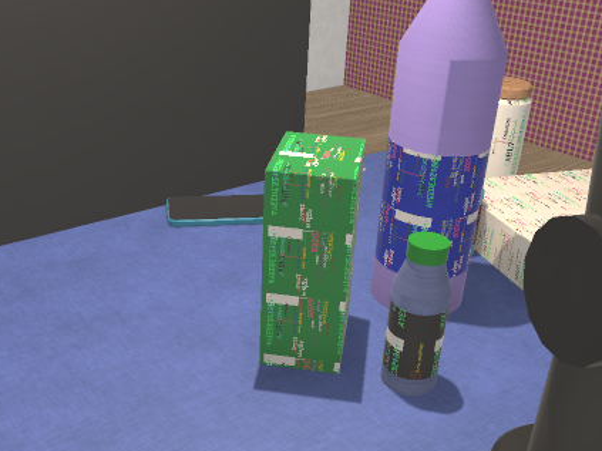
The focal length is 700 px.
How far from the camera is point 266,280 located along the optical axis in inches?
20.79

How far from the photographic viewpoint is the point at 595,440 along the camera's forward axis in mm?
373

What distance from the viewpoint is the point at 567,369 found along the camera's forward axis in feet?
1.228

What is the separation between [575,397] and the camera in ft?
1.220

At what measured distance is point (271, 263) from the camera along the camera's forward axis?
0.521m

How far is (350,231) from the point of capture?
501 mm

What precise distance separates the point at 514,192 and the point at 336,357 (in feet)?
1.148

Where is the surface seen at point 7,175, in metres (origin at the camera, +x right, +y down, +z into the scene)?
(-0.413, -0.070, 1.001)

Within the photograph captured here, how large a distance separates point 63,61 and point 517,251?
67.2 cm

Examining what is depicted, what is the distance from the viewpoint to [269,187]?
0.496 metres

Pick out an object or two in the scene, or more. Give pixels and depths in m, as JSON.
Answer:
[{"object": "box", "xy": [309, 249], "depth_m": 0.512}, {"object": "bottle", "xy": [417, 316], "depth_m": 0.505}, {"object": "phone", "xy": [215, 209], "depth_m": 0.812}]

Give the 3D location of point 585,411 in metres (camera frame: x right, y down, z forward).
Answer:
(0.153, 0.100, 0.369)

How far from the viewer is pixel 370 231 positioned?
2.627ft

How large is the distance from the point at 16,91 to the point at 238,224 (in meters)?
0.402

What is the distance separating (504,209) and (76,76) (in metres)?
0.631
